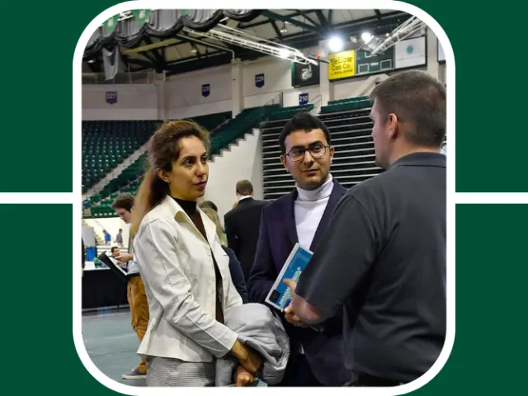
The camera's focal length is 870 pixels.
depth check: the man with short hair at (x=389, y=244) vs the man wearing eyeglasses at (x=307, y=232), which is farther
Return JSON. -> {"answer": "man wearing eyeglasses"}
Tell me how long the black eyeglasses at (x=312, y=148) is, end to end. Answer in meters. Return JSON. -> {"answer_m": 0.14}
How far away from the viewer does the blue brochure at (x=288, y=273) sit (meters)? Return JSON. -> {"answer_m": 2.78}
